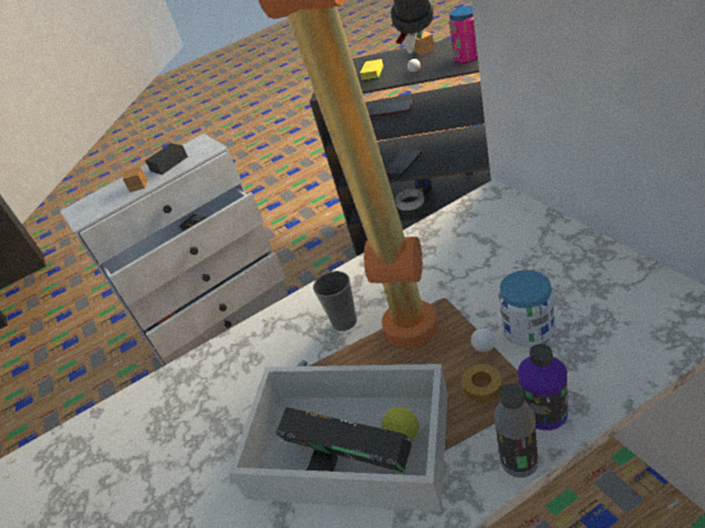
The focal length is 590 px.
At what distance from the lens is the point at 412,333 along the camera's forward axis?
1039mm

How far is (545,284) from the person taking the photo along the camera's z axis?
958 millimetres

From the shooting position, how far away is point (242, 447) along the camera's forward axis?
887 millimetres

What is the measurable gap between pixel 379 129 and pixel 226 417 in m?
1.241

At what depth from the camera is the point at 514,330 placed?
98.6cm

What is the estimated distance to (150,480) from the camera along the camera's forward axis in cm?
97.2

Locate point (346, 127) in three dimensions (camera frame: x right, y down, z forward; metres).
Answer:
(-0.008, -0.177, 0.759)

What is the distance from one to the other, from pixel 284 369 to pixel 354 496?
9.71 inches

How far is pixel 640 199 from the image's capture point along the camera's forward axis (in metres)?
1.045

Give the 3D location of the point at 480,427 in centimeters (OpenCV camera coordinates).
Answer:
(19.5, 25.0, 90.8)

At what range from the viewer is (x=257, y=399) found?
95.2cm

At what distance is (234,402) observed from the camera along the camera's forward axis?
1.061 meters

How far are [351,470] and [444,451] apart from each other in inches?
5.62

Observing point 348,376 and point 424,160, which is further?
point 424,160

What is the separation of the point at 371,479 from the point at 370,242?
354mm

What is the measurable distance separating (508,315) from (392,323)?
20.7 centimetres

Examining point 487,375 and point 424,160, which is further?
point 424,160

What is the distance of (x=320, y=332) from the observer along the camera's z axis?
1.147m

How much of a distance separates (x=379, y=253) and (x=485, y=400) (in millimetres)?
286

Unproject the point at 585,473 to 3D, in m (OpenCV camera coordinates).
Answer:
(0.568, 0.513, 1.468)
